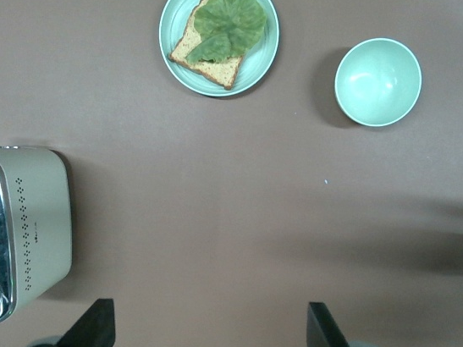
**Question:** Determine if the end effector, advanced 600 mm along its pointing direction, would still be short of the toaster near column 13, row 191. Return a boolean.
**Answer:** False

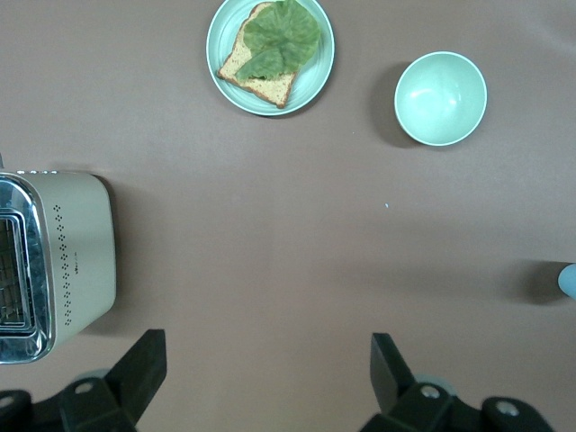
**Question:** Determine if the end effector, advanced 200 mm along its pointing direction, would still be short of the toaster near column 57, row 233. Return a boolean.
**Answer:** True

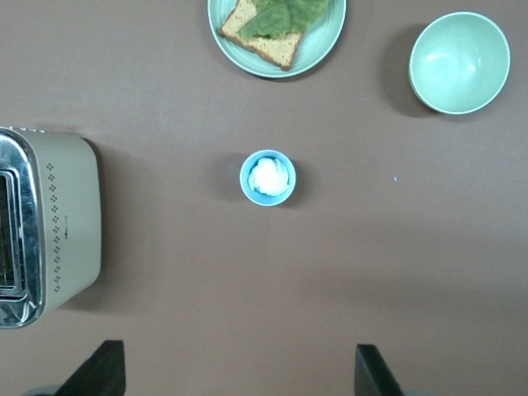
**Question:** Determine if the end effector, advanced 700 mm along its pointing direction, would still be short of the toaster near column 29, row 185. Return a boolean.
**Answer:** False

